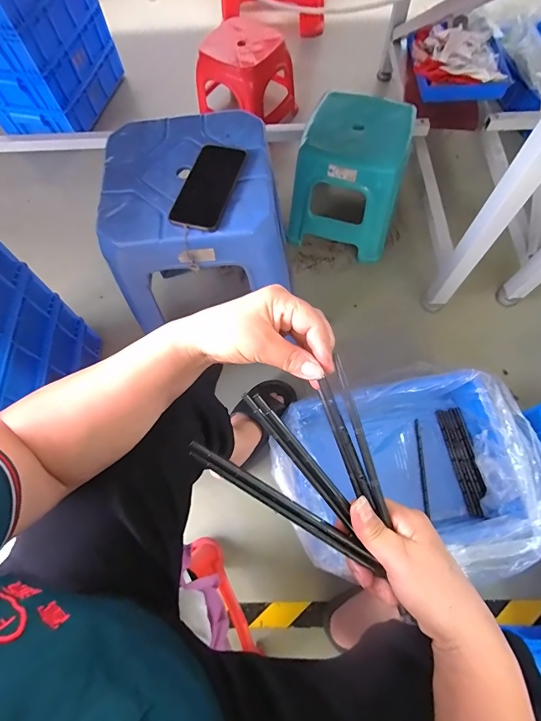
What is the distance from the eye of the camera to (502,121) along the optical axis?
3.266 ft

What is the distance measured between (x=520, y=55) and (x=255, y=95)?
0.835 metres

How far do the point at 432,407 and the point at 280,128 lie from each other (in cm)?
83.1

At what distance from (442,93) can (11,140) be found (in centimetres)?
125.2

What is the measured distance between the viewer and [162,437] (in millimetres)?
416

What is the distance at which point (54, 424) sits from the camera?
0.315 meters

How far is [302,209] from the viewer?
0.948 m

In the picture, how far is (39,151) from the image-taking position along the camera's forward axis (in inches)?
42.26

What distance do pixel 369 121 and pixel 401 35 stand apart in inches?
23.15

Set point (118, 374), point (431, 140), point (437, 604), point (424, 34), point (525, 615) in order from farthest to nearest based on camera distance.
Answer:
point (431, 140) → point (424, 34) → point (525, 615) → point (118, 374) → point (437, 604)

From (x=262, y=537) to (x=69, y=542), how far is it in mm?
458

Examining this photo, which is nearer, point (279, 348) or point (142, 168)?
point (279, 348)

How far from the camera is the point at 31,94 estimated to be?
1.113 metres

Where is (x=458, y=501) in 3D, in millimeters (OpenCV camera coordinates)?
(406, 306, 779)

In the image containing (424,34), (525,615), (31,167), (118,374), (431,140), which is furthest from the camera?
(431,140)

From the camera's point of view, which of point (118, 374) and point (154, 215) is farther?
point (154, 215)

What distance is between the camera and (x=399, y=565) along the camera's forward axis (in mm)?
268

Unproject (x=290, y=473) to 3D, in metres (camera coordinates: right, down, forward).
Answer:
(0.040, 0.223, 0.715)

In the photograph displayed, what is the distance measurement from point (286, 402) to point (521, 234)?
0.676 m

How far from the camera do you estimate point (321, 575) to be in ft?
2.411

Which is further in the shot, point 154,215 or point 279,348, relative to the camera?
point 154,215

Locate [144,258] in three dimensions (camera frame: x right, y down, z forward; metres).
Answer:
(-0.192, -0.155, 0.547)

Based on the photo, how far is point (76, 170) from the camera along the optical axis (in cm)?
110.9
